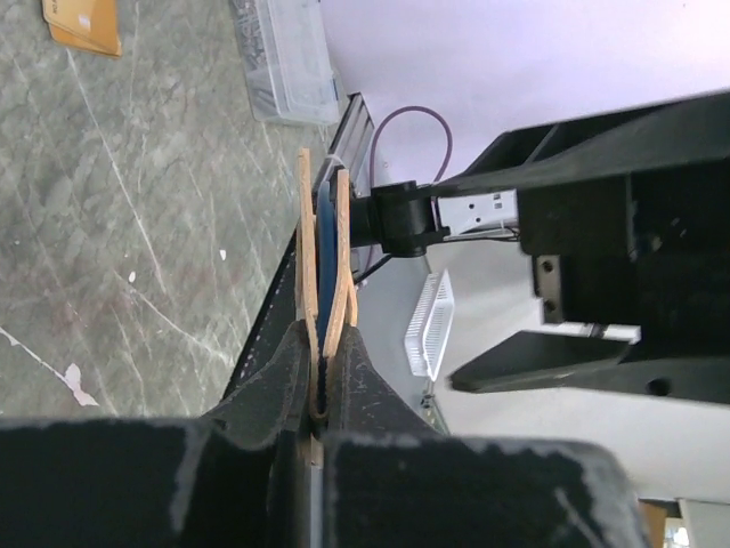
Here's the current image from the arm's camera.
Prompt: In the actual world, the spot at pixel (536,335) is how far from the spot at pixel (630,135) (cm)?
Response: 9.1

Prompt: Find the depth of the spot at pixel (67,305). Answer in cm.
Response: 29.6

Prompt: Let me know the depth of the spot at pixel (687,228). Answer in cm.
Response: 20.3

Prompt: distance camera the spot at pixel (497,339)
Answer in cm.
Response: 155.4

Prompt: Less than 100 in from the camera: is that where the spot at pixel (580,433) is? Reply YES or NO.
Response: YES

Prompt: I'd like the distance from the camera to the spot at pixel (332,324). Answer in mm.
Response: 122

